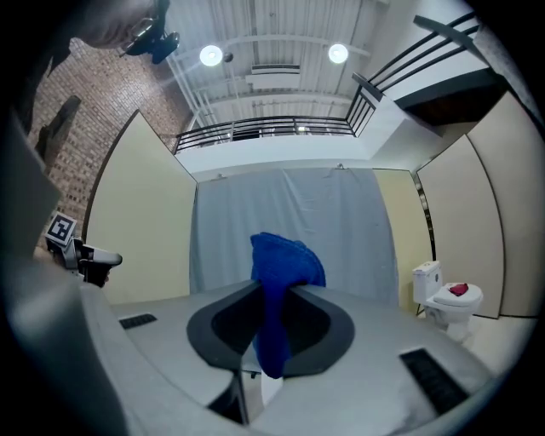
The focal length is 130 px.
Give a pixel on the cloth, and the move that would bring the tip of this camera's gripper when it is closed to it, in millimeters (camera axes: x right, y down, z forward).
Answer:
[280,290], offset (13, 7, -14)

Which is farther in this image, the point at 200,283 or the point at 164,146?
the point at 200,283

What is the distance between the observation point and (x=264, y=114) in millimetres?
3827

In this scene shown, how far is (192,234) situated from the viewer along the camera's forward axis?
1036mm

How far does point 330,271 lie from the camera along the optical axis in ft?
2.955

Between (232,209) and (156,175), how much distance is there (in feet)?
2.076

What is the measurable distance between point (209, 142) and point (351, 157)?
111.53 inches

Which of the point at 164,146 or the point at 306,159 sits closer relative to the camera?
the point at 164,146

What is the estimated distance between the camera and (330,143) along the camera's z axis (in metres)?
2.049

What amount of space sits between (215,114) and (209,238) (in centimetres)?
472.8

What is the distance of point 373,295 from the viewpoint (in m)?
0.839

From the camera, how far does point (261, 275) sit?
0.100 meters

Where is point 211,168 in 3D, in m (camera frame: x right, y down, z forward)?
(-1.019, -0.778, 1.941)

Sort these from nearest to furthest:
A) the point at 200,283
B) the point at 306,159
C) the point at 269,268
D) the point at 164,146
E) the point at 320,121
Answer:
1. the point at 269,268
2. the point at 164,146
3. the point at 200,283
4. the point at 306,159
5. the point at 320,121

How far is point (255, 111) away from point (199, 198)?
427.5 centimetres

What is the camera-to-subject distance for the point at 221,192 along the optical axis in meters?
1.130

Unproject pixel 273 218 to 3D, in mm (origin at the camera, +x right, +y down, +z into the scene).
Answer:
(7, 28, 1031)

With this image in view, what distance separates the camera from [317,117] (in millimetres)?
2488
